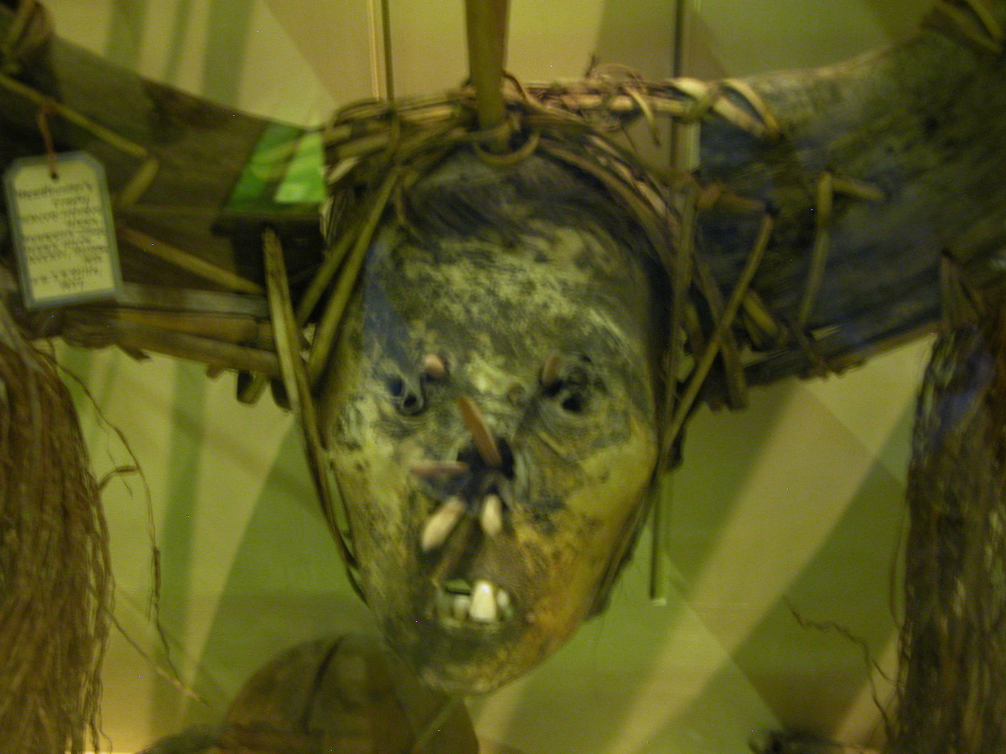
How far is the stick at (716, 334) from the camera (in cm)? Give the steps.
Endpoints: (771, 217), (664, 451)
True span ≈ 10.7 cm
Span in pixels = √((771 − 664)² + (451 − 217)²) = 257 px
Focal length ≈ 1570 px
Depth = focal length × true span ÷ span in pixels = 1570 × 10.7 ÷ 257 = 65.4 cm
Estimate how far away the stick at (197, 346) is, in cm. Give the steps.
Endpoints: (116, 332), (279, 367)
True span ≈ 7.1 cm
Span in pixels = √((279 − 116)² + (367 − 332)²) = 167 px
Depth = focal length × true span ÷ span in pixels = 1570 × 7.1 ÷ 167 = 66.7 cm
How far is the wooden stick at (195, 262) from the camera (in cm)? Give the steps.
Endpoints: (118, 230), (262, 293)
True span ≈ 6.7 cm
Span in pixels = √((262 − 118)² + (293 − 230)²) = 157 px
Depth = focal length × true span ÷ span in pixels = 1570 × 6.7 ÷ 157 = 67.0 cm
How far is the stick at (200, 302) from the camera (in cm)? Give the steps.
Endpoints: (119, 293), (268, 306)
True span ≈ 6.4 cm
Span in pixels = √((268 − 119)² + (306 − 293)²) = 150 px
Depth = focal length × true span ÷ span in pixels = 1570 × 6.4 ÷ 150 = 67.0 cm
